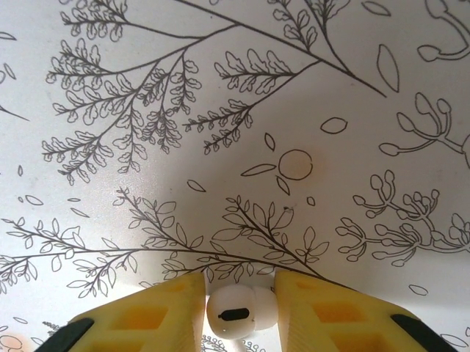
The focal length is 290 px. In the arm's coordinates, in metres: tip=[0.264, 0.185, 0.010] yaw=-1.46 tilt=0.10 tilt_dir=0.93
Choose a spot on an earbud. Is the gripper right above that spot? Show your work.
Earbud: at (240, 309)
Where the gripper would land: (240, 284)
Gap right in the image ≈ 0.001 m
Gap up in the image ≈ -0.001 m
Image right, in the arm's axes = (cos(yaw), sin(yaw)) = (cos(-1.46), sin(-1.46)) = (0.111, -0.994)
Image up, in the arm's axes = (-sin(yaw), cos(yaw)) = (0.994, 0.111)
Move = gap right * image right + gap up * image up = 0.001 * (0.111, -0.994) + (-0.001) * (0.994, 0.111) = (-0.001, -0.001) m
Target = tip + move = (0.264, 0.185) + (-0.001, -0.001) = (0.263, 0.184) m
Length of the move = sqrt((-0.001)^2 + (-0.001)^2) = 0.001 m
Lined up (within 0.02 m)? 0.001 < 0.02, so yes
